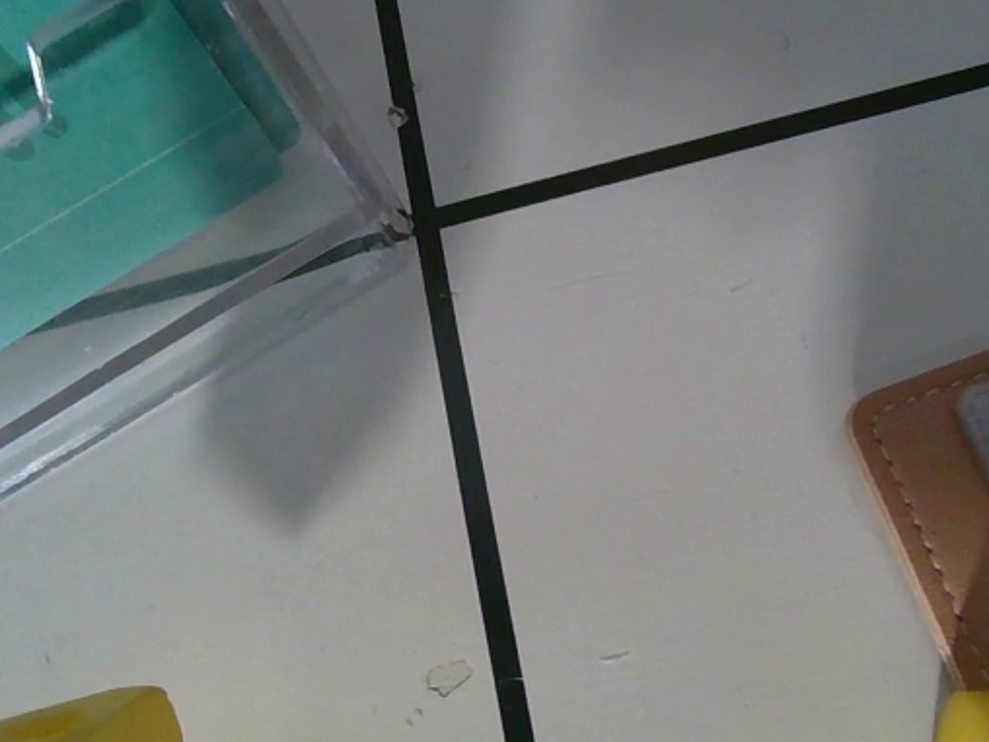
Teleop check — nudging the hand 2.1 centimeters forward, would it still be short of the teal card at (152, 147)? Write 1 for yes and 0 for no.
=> 1
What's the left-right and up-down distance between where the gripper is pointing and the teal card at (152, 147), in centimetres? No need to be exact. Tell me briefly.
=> Shift 6 centimeters to the left and 6 centimeters up.
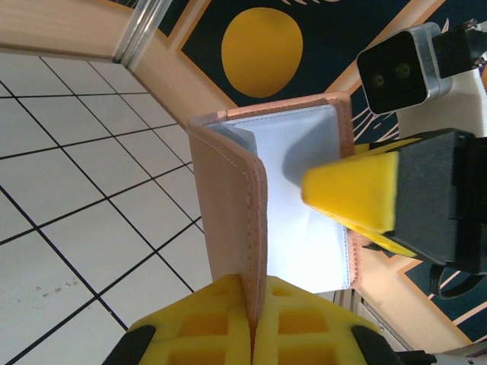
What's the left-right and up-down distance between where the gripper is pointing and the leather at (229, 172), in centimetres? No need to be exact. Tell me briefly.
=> Shift 0 centimeters to the left and 4 centimeters up.
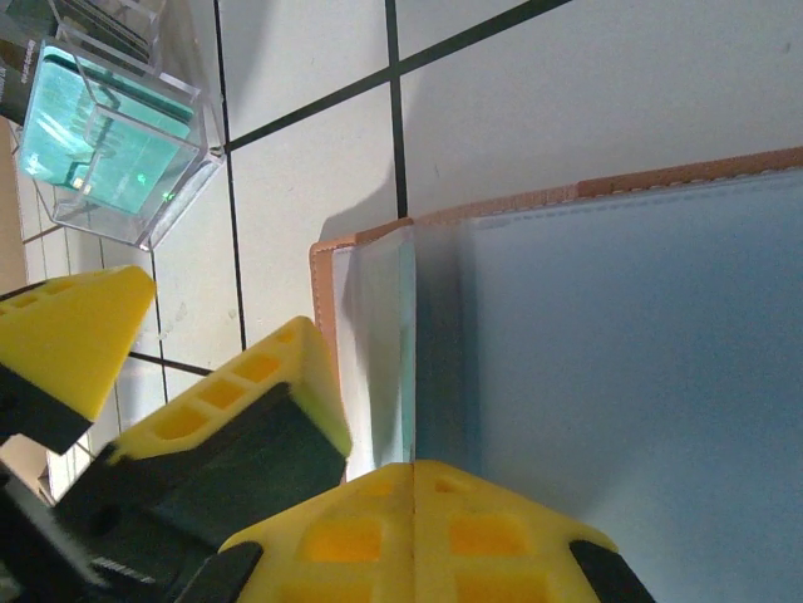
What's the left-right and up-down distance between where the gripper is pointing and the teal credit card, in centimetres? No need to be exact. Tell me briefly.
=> Shift 15 centimeters to the left and 4 centimeters up.
